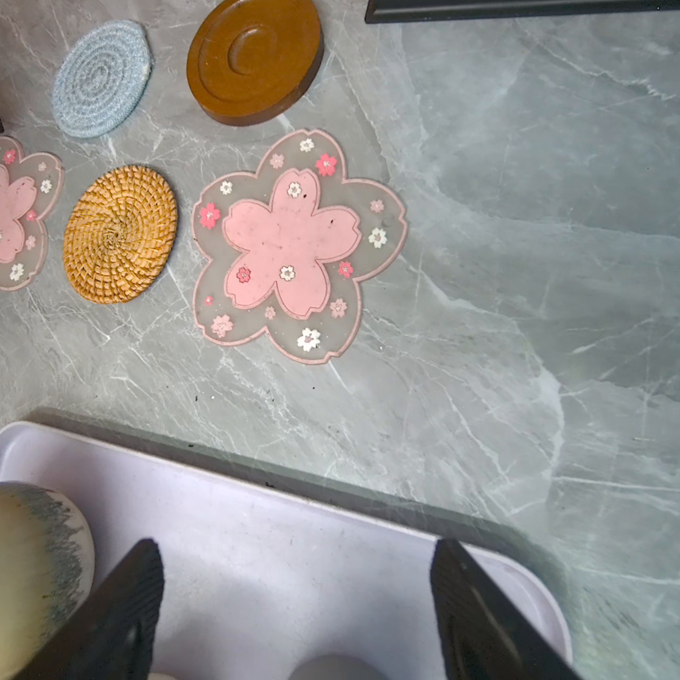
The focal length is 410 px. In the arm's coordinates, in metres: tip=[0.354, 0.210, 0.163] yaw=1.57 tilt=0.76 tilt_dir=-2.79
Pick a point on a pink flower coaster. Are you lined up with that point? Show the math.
Pink flower coaster: pixel (299, 231)
Spot straight below the gripper: (379, 487)
Gap right in the image ≈ -0.048 m
Gap up in the image ≈ 0.153 m
Image right, in the arm's axes = (cos(yaw), sin(yaw)) = (cos(1.57), sin(1.57)) = (0.001, 1.000)
Image up, in the arm's axes = (-sin(yaw), cos(yaw)) = (-1.000, 0.001)
Move = gap right × image right + gap up × image up = -0.048 × (0.001, 1.000) + 0.153 × (-1.000, 0.001) = (-0.153, -0.048) m
Goal = tip + move = (0.354, 0.210) + (-0.153, -0.048) = (0.201, 0.162) m
Length of the move = √((-0.153)² + (-0.048)²) = 0.160 m
Lined up (within 0.02 m)? 0.160 ≥ 0.02, so no
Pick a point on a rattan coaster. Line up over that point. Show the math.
Rattan coaster: pixel (120, 231)
Spot straight below the gripper: (379, 487)
Gap right in the image ≈ -0.192 m
Gap up in the image ≈ 0.170 m
Image right, in the arm's axes = (cos(yaw), sin(yaw)) = (cos(1.57), sin(1.57)) = (0.001, 1.000)
Image up, in the arm's axes = (-sin(yaw), cos(yaw)) = (-1.000, 0.001)
Move = gap right × image right + gap up × image up = -0.192 × (0.001, 1.000) + 0.170 × (-1.000, 0.001) = (-0.170, -0.192) m
Goal = tip + move = (0.354, 0.210) + (-0.170, -0.192) = (0.184, 0.018) m
Length of the move = √((-0.170)² + (-0.192)²) = 0.256 m
Lined up before the move (within 0.02 m)? 0.256 ≥ 0.02, so no
